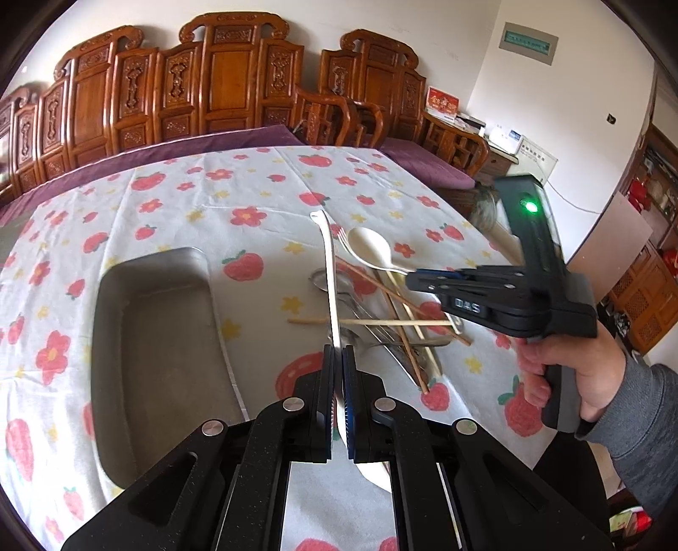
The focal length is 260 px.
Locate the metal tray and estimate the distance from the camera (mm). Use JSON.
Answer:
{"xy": [157, 339], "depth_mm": 207}

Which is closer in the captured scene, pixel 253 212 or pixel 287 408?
pixel 287 408

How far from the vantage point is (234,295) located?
0.869 feet

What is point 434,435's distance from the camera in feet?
0.226

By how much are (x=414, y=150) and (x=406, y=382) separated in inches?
50.89

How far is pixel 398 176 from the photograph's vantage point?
59.2 cm

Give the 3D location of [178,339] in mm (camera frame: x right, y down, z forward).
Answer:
(-154, 49, 213)

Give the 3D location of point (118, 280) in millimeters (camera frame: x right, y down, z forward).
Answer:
(-220, -8, 192)

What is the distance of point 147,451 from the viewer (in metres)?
0.137

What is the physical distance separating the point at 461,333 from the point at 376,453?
27.1 cm

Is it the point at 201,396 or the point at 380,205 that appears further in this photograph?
the point at 380,205

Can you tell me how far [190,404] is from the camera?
0.179 m

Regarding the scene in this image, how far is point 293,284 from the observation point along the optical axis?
0.292 meters

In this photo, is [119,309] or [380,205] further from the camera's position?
[380,205]

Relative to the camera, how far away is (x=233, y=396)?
0.195 m

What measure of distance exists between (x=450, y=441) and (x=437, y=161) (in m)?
1.350

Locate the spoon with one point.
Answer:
[329,271]

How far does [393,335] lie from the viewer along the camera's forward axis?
0.891 ft

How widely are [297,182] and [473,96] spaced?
1948mm
